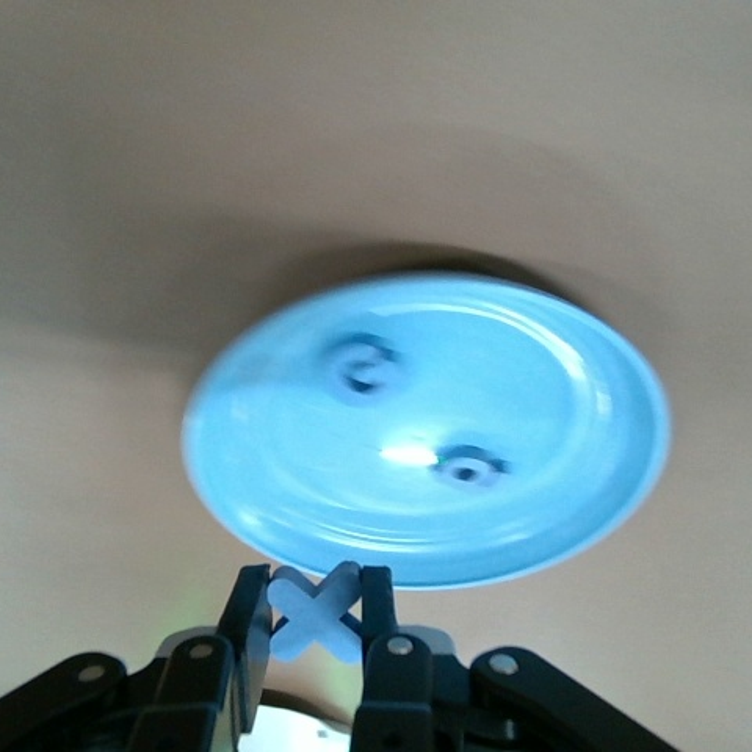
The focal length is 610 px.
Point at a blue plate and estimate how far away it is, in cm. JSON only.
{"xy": [450, 430], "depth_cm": 26.7}
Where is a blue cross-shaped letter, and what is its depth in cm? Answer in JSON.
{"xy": [314, 610], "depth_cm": 14.9}
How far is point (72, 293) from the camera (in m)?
0.23
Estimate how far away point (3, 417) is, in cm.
27.5
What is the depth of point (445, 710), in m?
0.11
